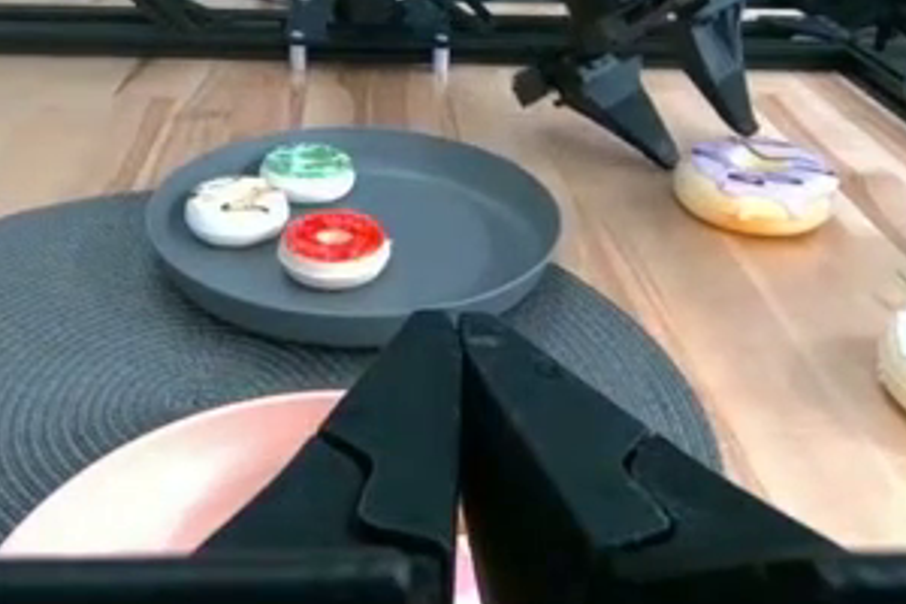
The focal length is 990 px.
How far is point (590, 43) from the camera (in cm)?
54.5
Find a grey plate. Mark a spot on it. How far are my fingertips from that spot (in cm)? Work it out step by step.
Where the fingertips would meet: pixel (462, 349), depth ~ 10.9 cm
Grey plate: pixel (463, 209), depth ~ 50.6 cm
Forward = object depth - fingertip depth = 50.6 - 10.9 = 39.7 cm
Right of the fingertips ~ 3.9 cm
Down from the fingertips ~ -0.4 cm
Total distance = sqrt(forward**2 + right**2 + down**2) = sqrt(39.7**2 + 3.9**2 + (-0.4)**2) = 39.9 cm
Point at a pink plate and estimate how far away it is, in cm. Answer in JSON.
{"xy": [149, 499], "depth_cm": 29.0}
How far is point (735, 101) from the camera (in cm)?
53.0
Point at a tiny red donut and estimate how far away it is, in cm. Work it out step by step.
Location: (336, 237)
Opposite edges: (285, 237), (385, 237)
Size in pixels = 385 - 285 = 100 px
Real size ~ 4.5 cm
Depth = focal length * real size / size in pixels = 990 * 4.5 / 100 = 44.5 cm
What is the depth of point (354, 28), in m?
0.742
